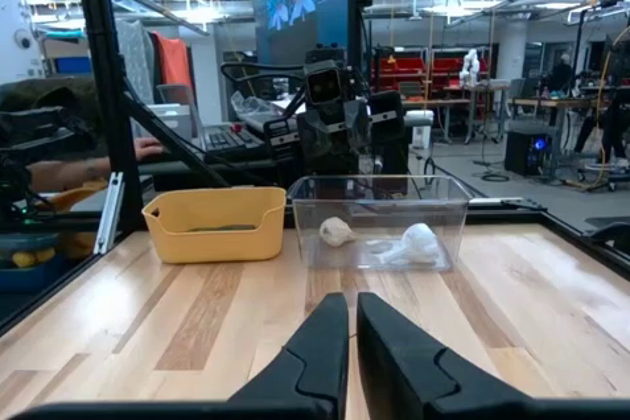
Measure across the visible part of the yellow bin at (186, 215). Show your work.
Physical size ≈ 18.7 cm
Edge pixels: (149, 228), (283, 222)
Size in pixels = √((283 - 149)² + (228 - 222)²) = 134 px
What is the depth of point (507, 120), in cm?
448.4
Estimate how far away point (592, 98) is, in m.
3.80
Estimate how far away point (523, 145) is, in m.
4.04
